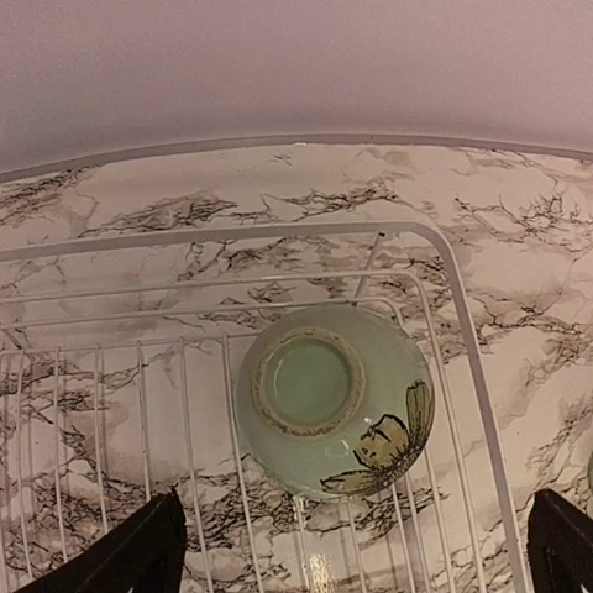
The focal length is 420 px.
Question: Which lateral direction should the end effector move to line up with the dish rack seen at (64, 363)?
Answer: Left

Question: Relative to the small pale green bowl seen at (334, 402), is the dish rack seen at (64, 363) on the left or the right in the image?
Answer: Left

